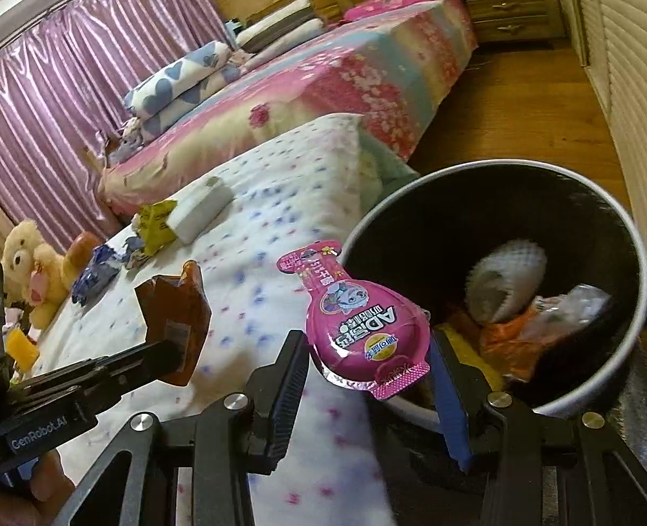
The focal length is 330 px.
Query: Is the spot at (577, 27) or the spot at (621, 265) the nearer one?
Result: the spot at (621, 265)
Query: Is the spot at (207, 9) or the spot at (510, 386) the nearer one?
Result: the spot at (510, 386)
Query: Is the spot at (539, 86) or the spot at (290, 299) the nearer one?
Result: the spot at (290, 299)
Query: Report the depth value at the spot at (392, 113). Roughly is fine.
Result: about 76 cm
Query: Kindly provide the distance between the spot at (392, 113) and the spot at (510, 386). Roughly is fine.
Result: about 73 cm
